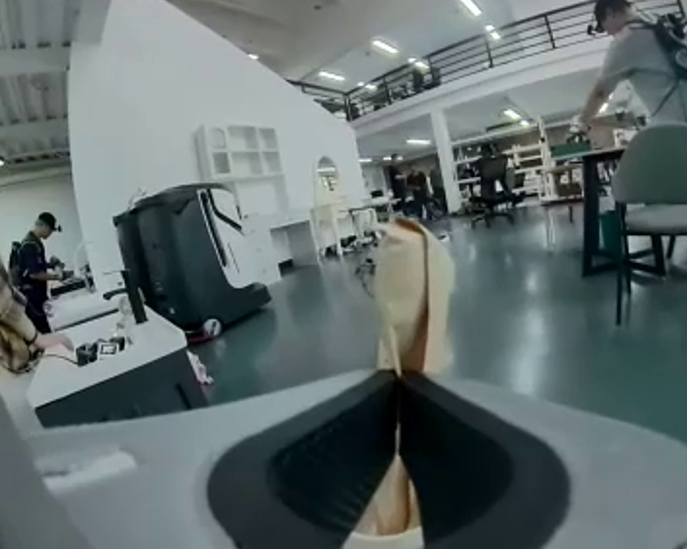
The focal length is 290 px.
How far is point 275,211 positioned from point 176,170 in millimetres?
1299

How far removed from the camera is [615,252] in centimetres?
150.9

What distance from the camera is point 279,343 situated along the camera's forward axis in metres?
1.798

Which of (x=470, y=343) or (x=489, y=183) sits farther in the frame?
(x=489, y=183)

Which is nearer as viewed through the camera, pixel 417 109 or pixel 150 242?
pixel 150 242

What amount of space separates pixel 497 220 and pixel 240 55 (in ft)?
14.515

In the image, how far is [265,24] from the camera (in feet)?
19.755

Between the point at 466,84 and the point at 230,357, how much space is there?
19.411ft

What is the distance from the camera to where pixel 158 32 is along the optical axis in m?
2.453

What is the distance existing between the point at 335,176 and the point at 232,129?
1.894 metres

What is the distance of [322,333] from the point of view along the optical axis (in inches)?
71.20

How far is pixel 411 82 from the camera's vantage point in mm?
6000

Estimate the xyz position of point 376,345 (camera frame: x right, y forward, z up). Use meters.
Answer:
(0.163, 1.507, -0.367)

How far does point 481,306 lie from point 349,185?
381.3 centimetres

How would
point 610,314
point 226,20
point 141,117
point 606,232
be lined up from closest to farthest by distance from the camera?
point 610,314, point 606,232, point 141,117, point 226,20

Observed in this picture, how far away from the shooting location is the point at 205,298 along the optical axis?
205.1cm

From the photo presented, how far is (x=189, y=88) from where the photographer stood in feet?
9.389

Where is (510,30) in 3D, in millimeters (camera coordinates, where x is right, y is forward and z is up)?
(3399, 4220, 5177)

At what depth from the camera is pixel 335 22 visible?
5922 millimetres

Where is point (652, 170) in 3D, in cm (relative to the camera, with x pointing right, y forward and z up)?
(101.5, 59.7, 31.1)

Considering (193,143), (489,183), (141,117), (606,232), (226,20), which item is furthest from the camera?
(226,20)

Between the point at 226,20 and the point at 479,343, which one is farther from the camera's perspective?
the point at 226,20

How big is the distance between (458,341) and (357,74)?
9.541 meters
